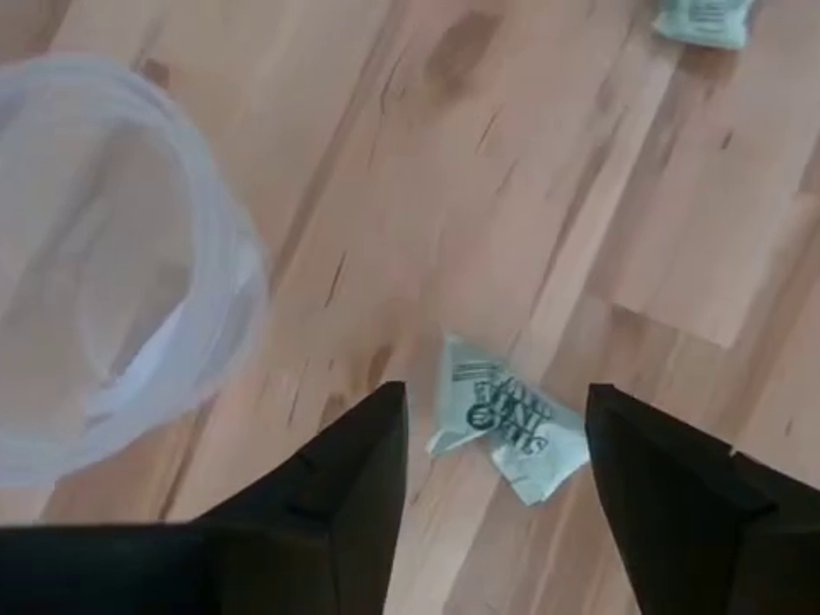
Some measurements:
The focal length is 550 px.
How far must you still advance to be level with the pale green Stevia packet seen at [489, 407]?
approx. 0.044 meters
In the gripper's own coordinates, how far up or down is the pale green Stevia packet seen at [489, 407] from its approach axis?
0.026 meters down
